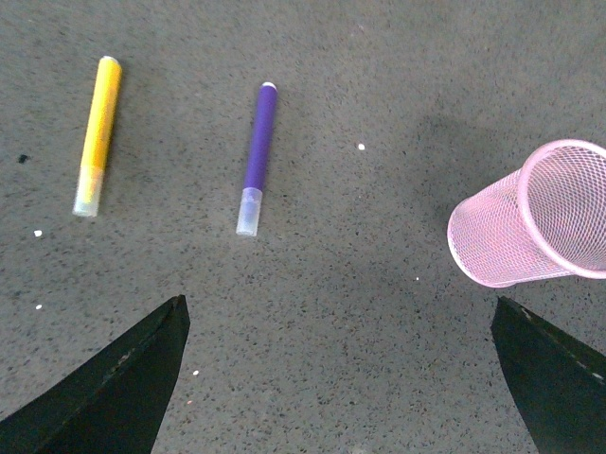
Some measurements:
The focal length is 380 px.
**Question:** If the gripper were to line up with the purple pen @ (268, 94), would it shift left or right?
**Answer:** Hmm, left.

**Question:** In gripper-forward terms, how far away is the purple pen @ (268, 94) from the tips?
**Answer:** About 24.8 centimeters along the axis.

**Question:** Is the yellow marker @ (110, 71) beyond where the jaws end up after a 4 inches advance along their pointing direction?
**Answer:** yes

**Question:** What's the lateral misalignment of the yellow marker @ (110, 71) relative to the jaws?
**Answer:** Should be 16.0 centimeters to the left.

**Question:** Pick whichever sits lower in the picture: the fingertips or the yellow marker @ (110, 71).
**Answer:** The fingertips are lower in the picture.

